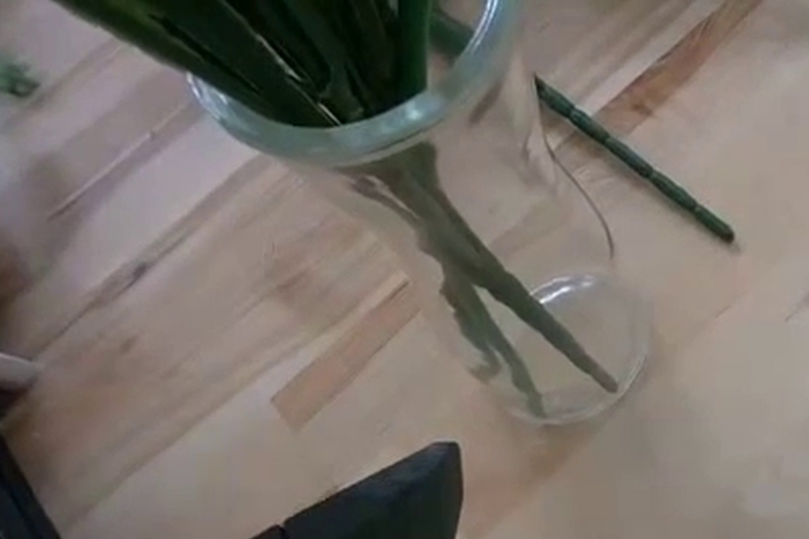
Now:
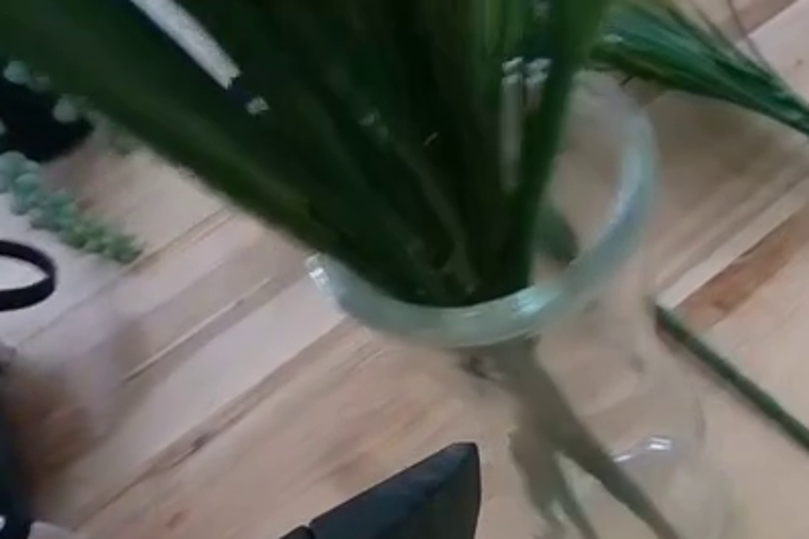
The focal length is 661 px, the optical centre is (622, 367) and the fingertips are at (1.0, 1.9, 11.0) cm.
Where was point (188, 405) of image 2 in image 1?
[122, 237]
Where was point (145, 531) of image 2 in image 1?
[100, 357]
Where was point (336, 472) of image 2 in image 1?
[280, 290]
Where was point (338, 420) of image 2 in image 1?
[273, 242]
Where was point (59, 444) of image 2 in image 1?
out of view
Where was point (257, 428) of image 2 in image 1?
[195, 254]
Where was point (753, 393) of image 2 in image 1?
[669, 189]
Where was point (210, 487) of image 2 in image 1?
[157, 312]
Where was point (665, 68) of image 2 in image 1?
out of view
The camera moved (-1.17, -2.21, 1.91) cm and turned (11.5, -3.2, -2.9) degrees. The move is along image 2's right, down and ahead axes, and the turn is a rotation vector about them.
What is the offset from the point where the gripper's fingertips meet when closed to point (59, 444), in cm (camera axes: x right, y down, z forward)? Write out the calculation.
Match in image 1: out of view, so can't triangulate
Depth by eye ≈ 25.2 cm
Right of the camera ≈ -21.8 cm
Down from the camera ≈ 3.0 cm
From the fingertips = (right, down, depth) − fingertips = (-21.8, 3.0, 25.2) − (1.0, 1.9, 11.0) = (-22.8, 1.1, 14.2) cm
Would the fingertips close on that exact spot? no
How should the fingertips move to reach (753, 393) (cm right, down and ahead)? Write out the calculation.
Match in image 1: (669, 189)
Lens distortion: small
Without the rotation = (669, 189) rotated by (-11.5, 3.2, 2.9) degrees = (710, 329)
Parallax in y = 329 − 393 = -64 px
Pixels from centre = 329 − 367 = -38 px
Depth = (focal length × move down − pixels from centre × move ahead) / parallax = (661 × (-2.21) − (-38) × 1.91) / (-64) = (-1460.81 − (-72.58)) / (-64) = -1388.23 / (-64) = 21.7 cm
Right of the camera = (x − centre x) × depth / focal length = (753 − 622) × 21.7 / 661 = 4.3 cm
Down from the camera = (y − centre y) × depth / focal length = (393 − 367) × 21.7 / 661 = 0.9 cm
From the fingertips = (right, down, depth) − fingertips = (4.3, 0.9, 21.7) − (1.0, 1.9, 11.0) = (3.3, -1.0, 10.7) cm
Would the fingertips close on that exact spot? no
